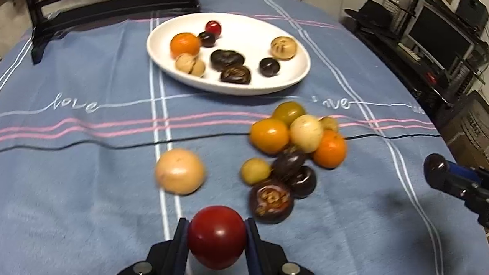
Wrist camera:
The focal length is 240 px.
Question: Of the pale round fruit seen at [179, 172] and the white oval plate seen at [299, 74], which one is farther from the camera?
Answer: That would be the white oval plate.

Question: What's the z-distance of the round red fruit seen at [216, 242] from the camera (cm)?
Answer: Around 10.4 centimetres.

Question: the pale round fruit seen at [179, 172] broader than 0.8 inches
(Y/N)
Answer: Y

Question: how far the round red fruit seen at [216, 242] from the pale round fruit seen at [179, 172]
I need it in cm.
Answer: It comes to 10.8 centimetres.

